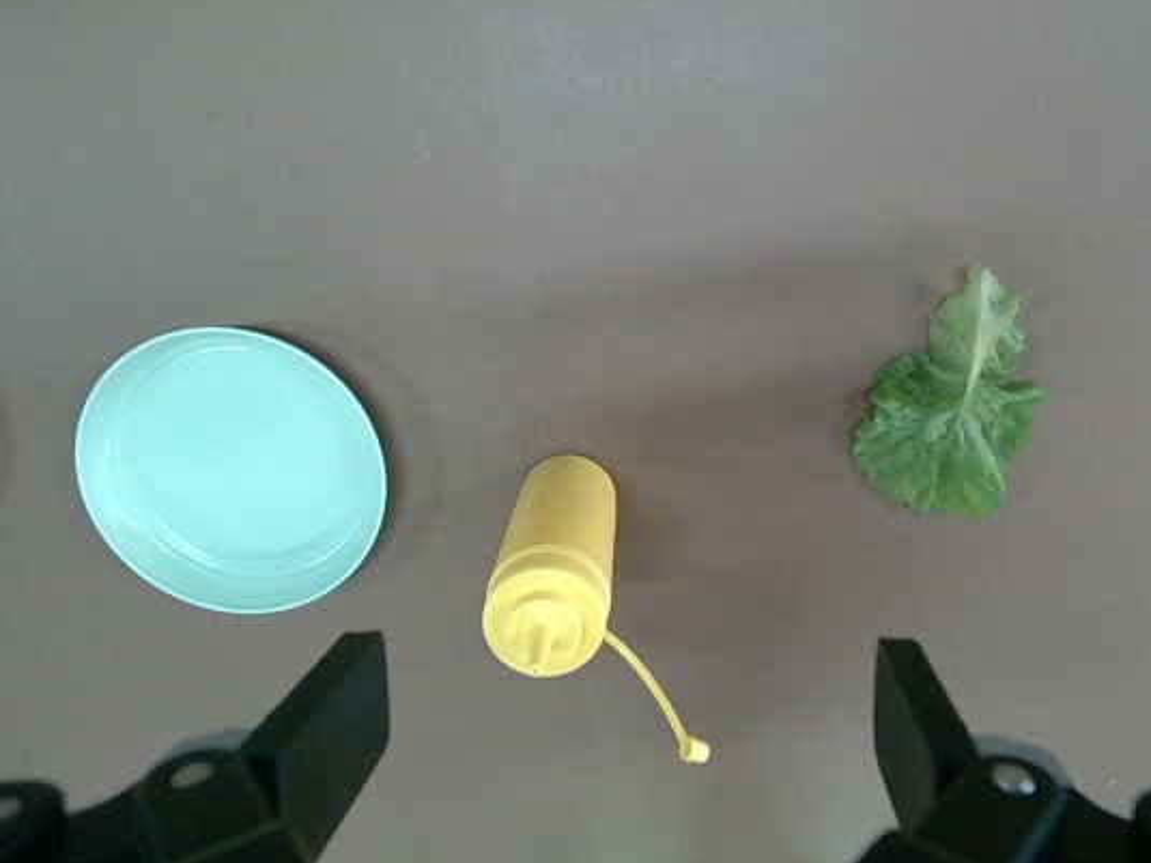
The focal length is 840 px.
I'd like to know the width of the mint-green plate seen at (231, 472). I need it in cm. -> Best guess: 19.7 cm.
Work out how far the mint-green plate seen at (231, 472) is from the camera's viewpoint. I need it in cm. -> Roughly 55.6 cm.
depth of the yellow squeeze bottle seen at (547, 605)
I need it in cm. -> Depth: 40.4 cm.
